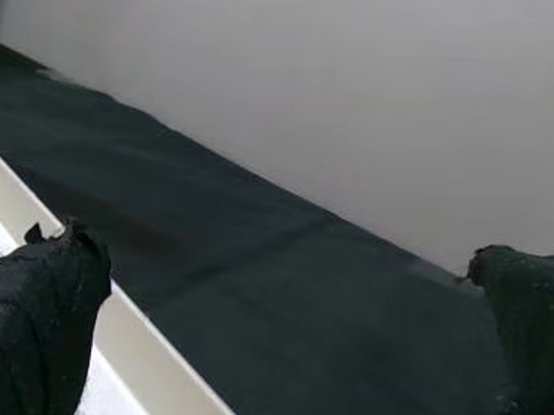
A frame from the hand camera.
> What's the depth to the spot at pixel 78,248?
Somewhere near 0.091 metres.
> What's the depth to the spot at pixel 350,41?
Somewhere near 0.545 metres.
> What's the depth to the spot at pixel 196,250?
Somewhere near 0.409 metres.
